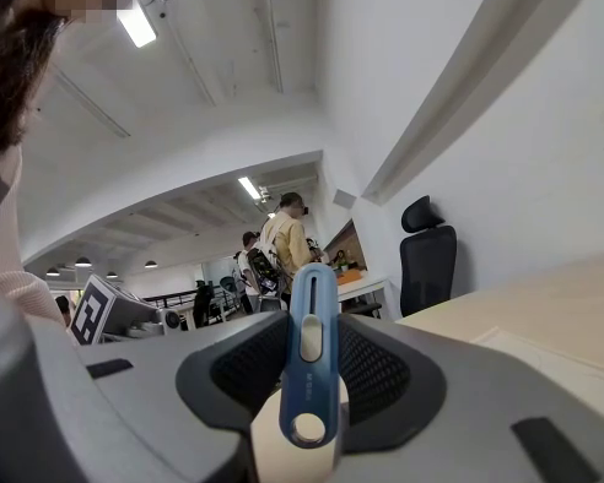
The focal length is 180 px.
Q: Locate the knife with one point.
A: (309, 354)
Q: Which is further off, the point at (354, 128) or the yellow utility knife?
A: yellow utility knife not visible
